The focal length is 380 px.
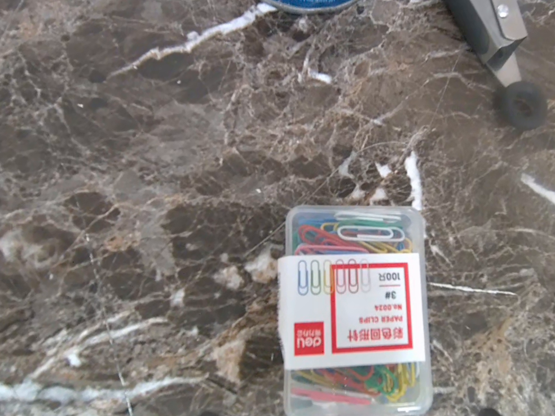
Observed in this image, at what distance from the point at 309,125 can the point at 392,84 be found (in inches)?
1.75

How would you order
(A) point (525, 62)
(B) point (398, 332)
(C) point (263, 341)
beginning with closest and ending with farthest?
(B) point (398, 332) < (C) point (263, 341) < (A) point (525, 62)

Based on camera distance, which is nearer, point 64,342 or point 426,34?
point 64,342

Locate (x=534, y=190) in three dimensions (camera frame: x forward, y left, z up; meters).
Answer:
(0.160, -0.122, 0.008)

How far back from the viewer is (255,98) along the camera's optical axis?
173 mm

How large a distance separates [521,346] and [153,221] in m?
0.16

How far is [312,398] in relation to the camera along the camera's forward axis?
0.13 metres

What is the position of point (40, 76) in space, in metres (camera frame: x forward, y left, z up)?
(0.177, 0.093, 0.050)

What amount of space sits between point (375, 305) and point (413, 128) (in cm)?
8.3

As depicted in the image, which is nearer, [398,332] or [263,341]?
[398,332]

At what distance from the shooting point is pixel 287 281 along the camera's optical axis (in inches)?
5.22

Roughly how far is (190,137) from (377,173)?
0.266ft

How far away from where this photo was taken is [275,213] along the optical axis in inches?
6.38

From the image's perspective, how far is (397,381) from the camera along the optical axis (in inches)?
4.89

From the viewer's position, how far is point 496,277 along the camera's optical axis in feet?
0.50

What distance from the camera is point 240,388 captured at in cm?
14.8

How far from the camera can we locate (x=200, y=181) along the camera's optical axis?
16.6cm

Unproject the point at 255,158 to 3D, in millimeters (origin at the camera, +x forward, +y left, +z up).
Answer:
(167, 7, 20)

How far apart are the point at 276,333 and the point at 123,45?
131 millimetres

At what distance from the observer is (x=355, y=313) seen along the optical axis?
0.420 feet

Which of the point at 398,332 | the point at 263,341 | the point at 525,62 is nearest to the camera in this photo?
the point at 398,332

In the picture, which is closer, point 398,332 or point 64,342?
point 398,332

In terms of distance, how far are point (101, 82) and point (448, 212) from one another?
6.18 inches
